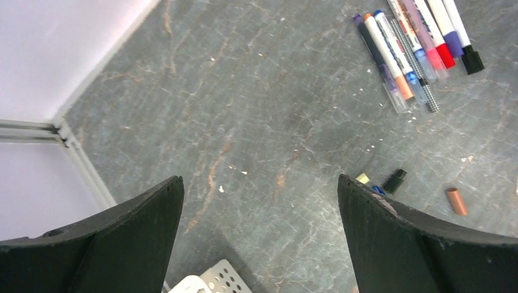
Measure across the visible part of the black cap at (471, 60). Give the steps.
Actual size ≈ 3.3 cm
Endpoints: (466, 46), (476, 72)
Size in the image = √((476 − 466)² + (72 − 46)²) = 28 px
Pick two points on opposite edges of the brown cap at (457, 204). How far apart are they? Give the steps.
Actual size ≈ 3.3 cm
Endpoints: (450, 188), (463, 215)
Size in the image = √((463 − 450)² + (215 − 188)²) = 30 px
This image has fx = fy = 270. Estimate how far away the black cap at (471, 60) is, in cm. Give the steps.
Distance from the camera = focal length × actual size / size in the image = 270 × 3.3 / 28 = 31.8 cm
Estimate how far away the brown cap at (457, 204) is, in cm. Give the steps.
Distance from the camera = focal length × actual size / size in the image = 270 × 3.3 / 30 = 29.7 cm
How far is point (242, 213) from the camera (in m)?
0.402
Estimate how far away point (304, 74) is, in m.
0.375
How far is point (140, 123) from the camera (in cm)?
45.8
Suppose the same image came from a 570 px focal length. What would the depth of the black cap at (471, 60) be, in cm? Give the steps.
Distance from the camera = focal length × actual size / size in the image = 570 × 3.3 / 28 = 67.2 cm
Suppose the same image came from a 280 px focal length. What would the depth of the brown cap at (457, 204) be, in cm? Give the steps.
Distance from the camera = focal length × actual size / size in the image = 280 × 3.3 / 30 = 30.8 cm
